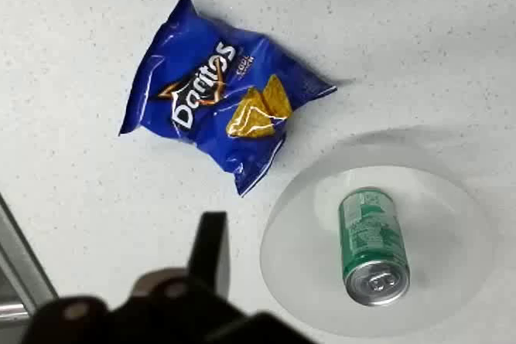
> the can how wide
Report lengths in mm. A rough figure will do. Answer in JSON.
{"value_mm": 54}
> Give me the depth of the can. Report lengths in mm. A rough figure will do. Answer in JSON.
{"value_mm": 488}
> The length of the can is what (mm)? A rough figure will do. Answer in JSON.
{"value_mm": 112}
